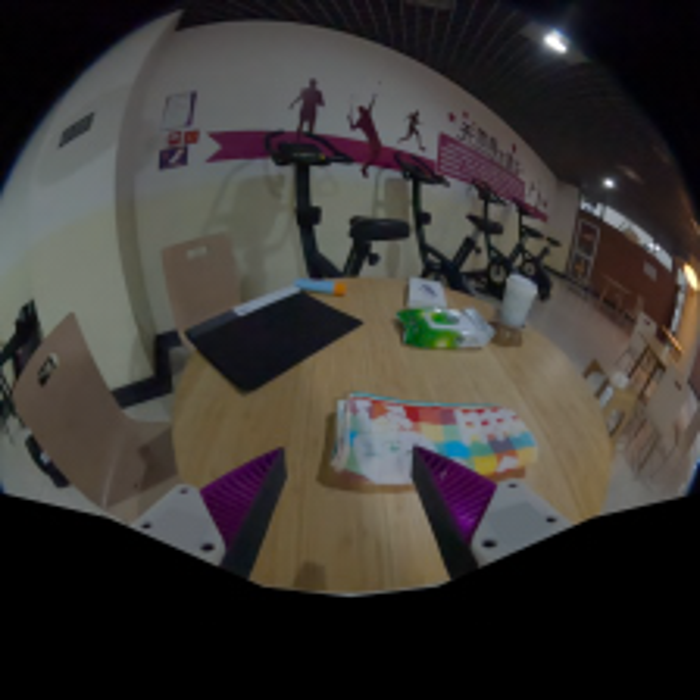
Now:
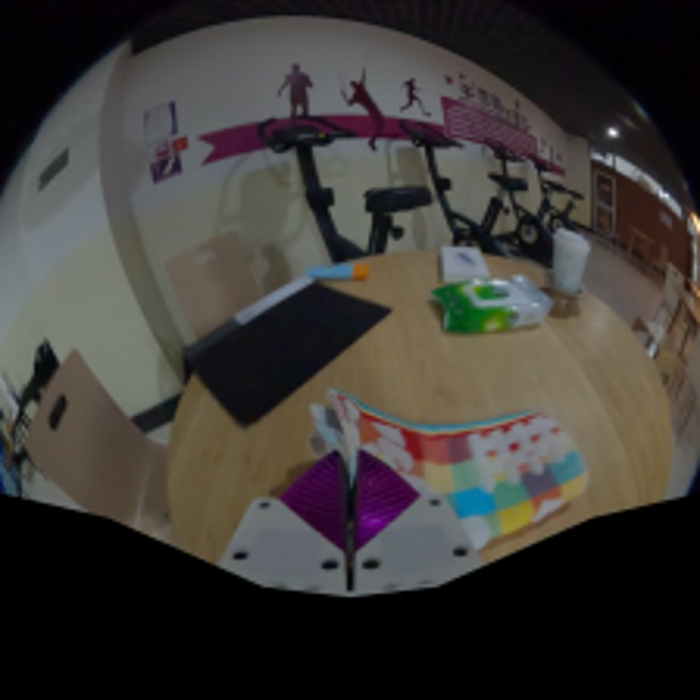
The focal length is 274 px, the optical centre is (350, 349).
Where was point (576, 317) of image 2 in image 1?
[517, 346]
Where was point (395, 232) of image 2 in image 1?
[371, 258]
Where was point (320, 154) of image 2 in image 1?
[315, 173]
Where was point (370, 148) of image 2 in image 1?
[362, 174]
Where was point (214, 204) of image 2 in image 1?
[209, 203]
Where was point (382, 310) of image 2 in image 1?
[356, 322]
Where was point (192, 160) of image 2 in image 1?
[198, 155]
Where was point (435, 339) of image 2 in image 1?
[395, 348]
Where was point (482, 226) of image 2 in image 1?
[453, 262]
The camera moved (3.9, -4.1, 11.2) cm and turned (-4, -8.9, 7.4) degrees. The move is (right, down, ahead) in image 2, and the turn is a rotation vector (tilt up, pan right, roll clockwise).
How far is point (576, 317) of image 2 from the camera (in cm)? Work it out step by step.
Same point in image 1: (517, 346)
Lens distortion: too large to triangulate
Depth by eye ≈ 41.4 cm
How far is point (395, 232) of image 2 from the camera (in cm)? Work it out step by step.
Same point in image 1: (371, 258)
Lens distortion: too large to triangulate
Depth by eye ≈ 106.7 cm
